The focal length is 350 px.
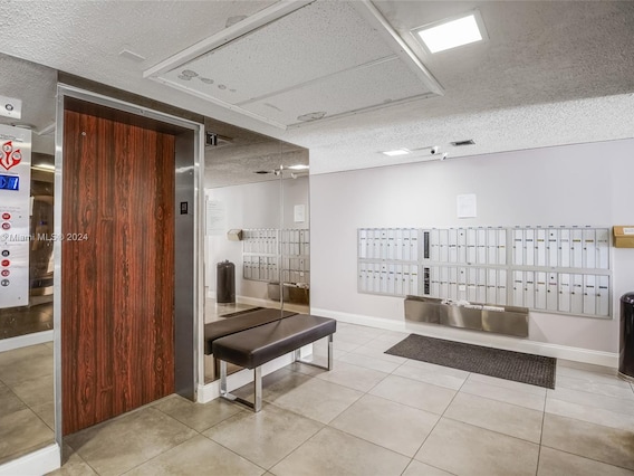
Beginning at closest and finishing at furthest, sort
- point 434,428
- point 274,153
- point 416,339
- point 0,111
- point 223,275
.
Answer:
point 0,111
point 434,428
point 223,275
point 274,153
point 416,339

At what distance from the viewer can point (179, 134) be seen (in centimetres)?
303

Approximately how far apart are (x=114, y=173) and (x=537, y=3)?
2812 millimetres

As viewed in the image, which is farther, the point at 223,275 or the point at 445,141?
the point at 445,141

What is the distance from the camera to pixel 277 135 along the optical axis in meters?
3.59

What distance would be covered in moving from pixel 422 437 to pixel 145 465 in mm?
1833

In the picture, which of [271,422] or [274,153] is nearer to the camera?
[271,422]

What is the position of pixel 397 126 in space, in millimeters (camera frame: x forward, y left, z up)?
(3369, -756, 1046)

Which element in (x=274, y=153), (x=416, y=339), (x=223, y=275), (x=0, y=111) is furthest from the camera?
(x=416, y=339)

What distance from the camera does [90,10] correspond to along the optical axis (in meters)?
1.53

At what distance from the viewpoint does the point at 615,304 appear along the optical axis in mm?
3918

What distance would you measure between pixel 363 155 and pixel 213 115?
2205mm

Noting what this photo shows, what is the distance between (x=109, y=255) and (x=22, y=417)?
45.0 inches

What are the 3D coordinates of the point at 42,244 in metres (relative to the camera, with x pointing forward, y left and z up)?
(2.05, 1.64, -0.04)

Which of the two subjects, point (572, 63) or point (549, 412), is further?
point (549, 412)

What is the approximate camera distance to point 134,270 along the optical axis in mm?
2820

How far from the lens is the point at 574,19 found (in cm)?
172

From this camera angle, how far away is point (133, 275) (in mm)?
2812

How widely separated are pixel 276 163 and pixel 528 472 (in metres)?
3.25

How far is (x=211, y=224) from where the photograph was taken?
3044mm

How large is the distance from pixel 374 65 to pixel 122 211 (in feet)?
7.03

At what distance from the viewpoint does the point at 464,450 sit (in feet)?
7.80

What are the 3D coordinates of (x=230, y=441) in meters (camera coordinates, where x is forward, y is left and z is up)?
(2.40, 0.59, -1.39)
